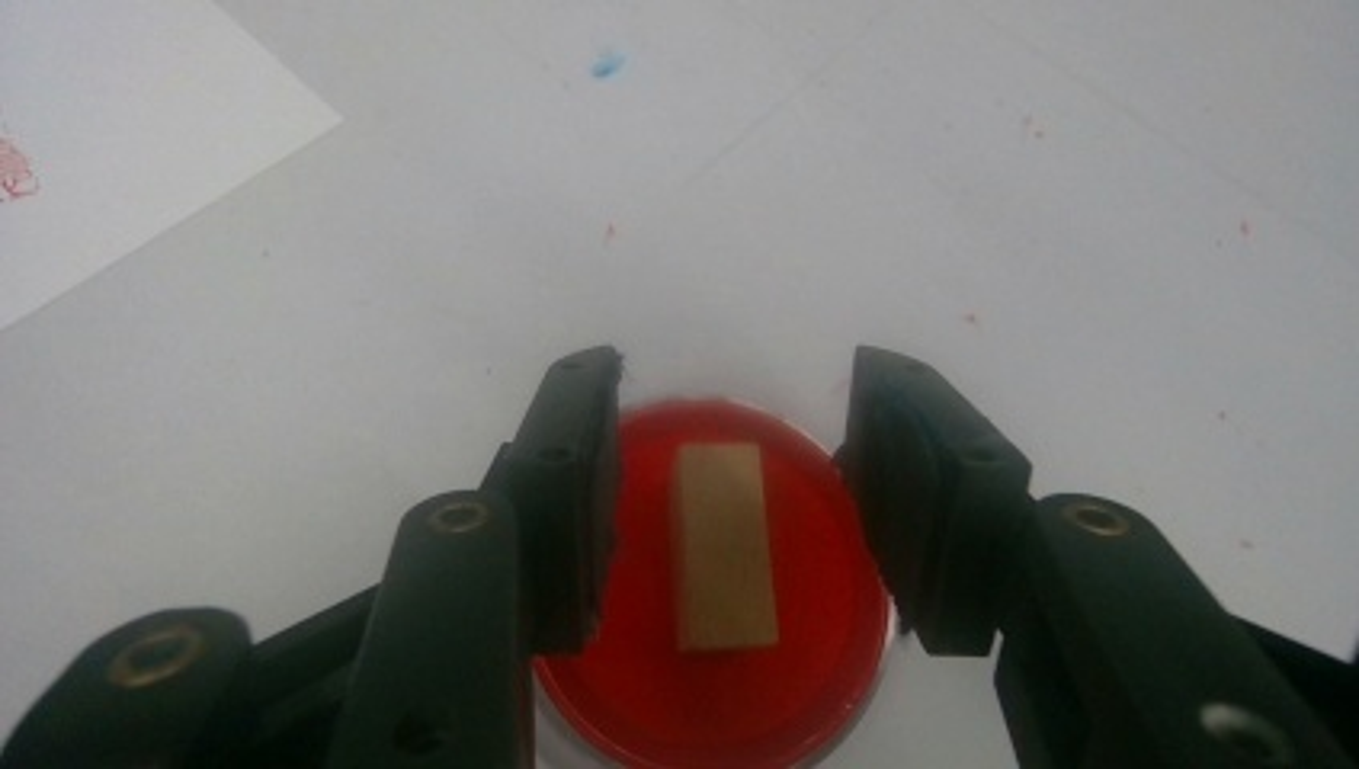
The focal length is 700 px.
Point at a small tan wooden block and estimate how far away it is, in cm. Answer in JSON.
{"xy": [719, 527], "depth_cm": 12.2}
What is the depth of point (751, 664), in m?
0.137
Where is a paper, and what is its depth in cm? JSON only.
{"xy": [152, 107], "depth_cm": 18.4}
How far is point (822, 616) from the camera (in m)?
0.142
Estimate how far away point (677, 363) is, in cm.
17.6
